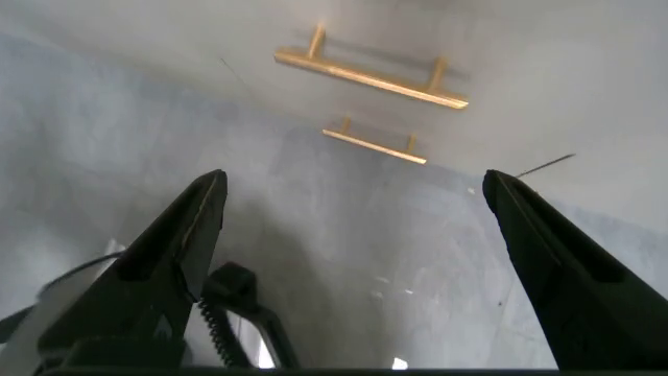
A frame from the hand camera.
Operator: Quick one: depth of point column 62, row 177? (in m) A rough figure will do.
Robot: 0.74 metres.
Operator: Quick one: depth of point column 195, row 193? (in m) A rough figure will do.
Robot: 0.11 metres.
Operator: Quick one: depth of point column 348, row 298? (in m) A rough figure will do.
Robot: 0.63 metres.
